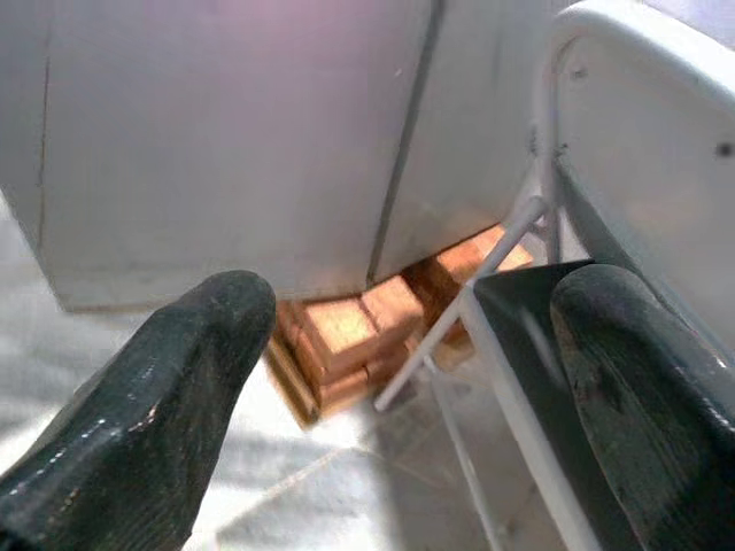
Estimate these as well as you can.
What depth does the camera see the surface at (644, 522) at?
Answer:
approximately 2.7 inches
Distance from camera: which is greater, the surface at (580, 162) or the surface at (396, 168)?
Answer:
the surface at (396, 168)
Can you tell me which is farther away, the surface at (532, 386) or the surface at (187, 373)?
Answer:
the surface at (532, 386)
Depth of the surface at (383, 450) from the viewer?
Answer:
approximately 33.5 inches
Find the distance between the surface at (644, 522) and the surface at (383, 450).
Answer:
approximately 32.9 inches
Say the depth of the surface at (409, 75).
Answer:
approximately 20.4 inches
